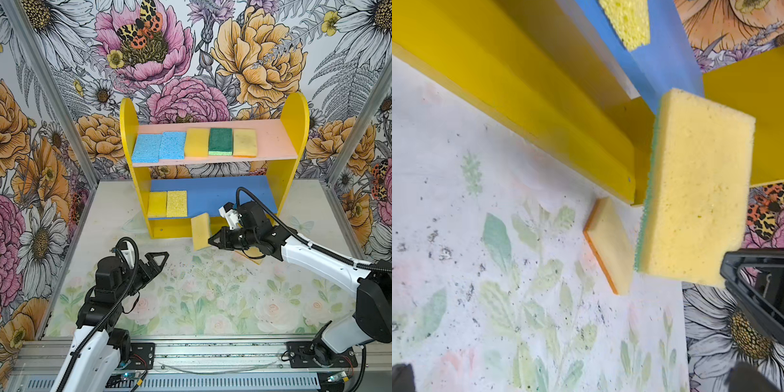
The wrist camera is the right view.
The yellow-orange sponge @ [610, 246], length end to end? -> Around 12.6 centimetres long.
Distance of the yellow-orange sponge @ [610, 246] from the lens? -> About 43.8 centimetres from the camera.
